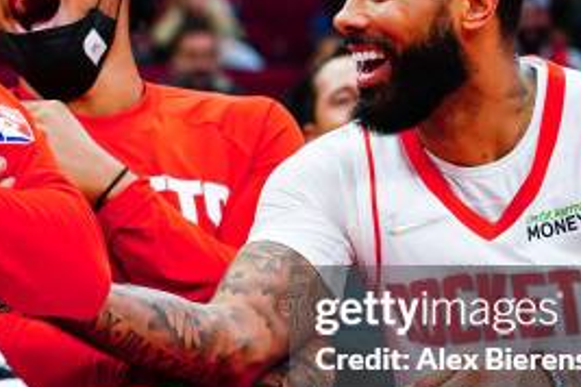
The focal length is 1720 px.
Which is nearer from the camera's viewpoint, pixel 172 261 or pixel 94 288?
pixel 94 288

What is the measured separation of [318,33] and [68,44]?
5.56 metres

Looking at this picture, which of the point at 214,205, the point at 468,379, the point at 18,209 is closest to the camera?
the point at 18,209

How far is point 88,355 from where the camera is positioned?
2.76 m

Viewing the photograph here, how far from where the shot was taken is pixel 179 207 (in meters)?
3.14

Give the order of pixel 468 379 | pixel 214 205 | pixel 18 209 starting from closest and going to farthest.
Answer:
pixel 18 209 → pixel 468 379 → pixel 214 205

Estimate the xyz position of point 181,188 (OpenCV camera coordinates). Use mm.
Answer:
(-201, -10, 3170)

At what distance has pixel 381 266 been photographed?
284 cm

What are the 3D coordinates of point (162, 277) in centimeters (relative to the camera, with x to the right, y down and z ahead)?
(-22, 14, 289)

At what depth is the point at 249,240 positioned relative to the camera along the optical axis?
2.87m

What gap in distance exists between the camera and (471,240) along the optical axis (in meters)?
2.78

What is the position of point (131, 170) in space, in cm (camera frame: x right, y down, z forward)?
(-29, -4, 312)

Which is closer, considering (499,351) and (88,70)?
(499,351)

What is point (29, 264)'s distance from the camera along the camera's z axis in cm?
224

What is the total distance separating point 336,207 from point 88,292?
0.66 meters

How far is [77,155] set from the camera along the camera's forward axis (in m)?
2.85

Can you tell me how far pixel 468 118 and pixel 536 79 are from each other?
15 cm

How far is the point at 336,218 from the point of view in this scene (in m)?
2.87

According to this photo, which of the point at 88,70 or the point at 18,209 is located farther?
the point at 88,70

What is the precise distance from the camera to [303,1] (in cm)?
972

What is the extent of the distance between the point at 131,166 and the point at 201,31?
4.10 metres

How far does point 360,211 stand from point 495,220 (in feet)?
0.73

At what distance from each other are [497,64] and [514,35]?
11 cm
